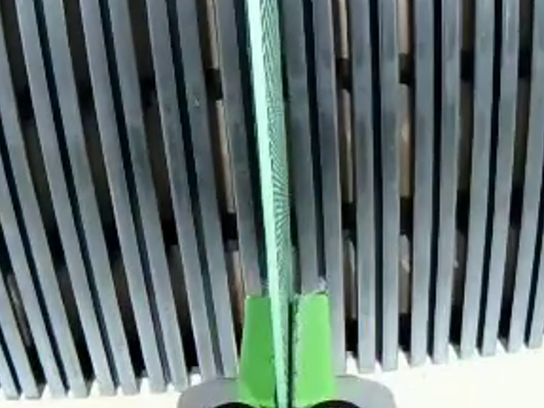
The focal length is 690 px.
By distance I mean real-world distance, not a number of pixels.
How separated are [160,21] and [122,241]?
0.06 meters

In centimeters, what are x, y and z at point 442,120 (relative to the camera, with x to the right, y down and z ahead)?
(4.5, -2.2, 17.7)

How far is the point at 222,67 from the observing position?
166mm

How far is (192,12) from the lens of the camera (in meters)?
0.16

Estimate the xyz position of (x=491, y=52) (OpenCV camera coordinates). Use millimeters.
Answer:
(57, -39, 168)

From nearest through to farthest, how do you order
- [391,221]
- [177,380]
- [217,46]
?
[217,46]
[391,221]
[177,380]

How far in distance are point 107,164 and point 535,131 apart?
116mm

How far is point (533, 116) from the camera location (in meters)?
0.18

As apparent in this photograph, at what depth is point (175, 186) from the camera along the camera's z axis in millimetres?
180

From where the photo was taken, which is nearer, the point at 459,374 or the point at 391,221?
the point at 391,221

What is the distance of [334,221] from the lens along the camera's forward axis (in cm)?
18.7

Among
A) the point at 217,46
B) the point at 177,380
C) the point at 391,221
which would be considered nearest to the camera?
the point at 217,46

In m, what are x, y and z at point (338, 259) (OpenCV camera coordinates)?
(0.019, 0.016, 0.192)

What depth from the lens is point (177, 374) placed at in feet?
0.68

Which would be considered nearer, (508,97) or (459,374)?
(508,97)

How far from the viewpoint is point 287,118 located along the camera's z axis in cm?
17.5

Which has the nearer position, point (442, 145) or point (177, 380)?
point (442, 145)

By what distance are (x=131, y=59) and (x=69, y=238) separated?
0.176 feet

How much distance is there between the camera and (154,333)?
0.659 ft

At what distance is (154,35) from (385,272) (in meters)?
0.09

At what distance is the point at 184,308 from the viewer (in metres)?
0.20

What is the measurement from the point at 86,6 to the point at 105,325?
95 mm

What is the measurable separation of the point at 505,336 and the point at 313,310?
4.02 inches
